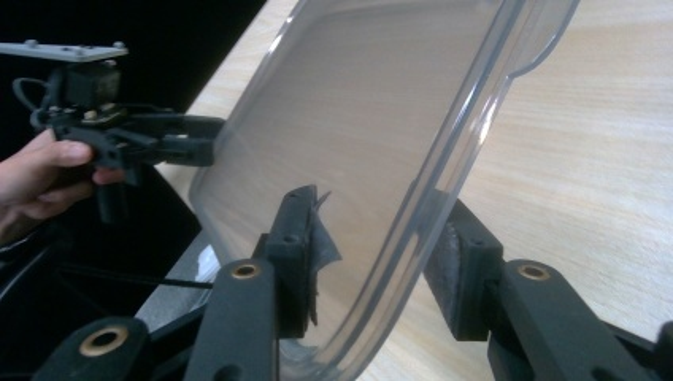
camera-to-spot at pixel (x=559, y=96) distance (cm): 14.9
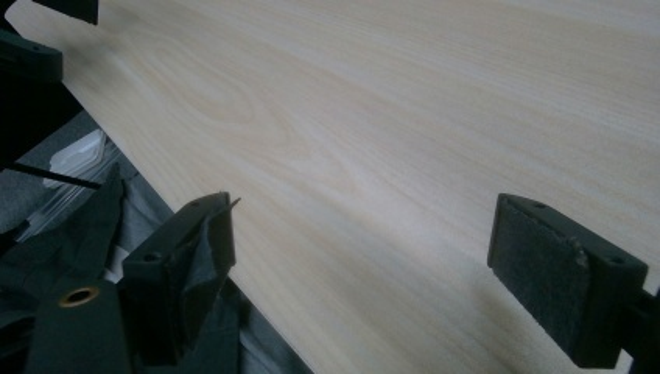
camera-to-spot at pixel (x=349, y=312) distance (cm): 12.9
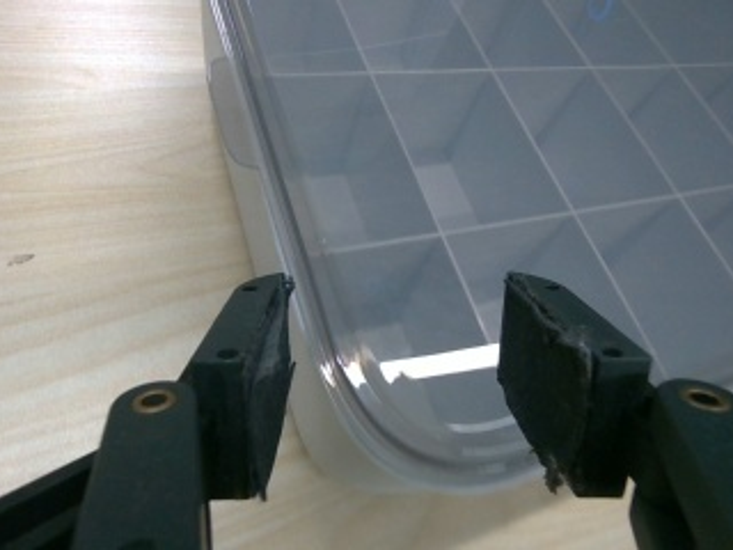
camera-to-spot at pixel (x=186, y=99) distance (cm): 24.1
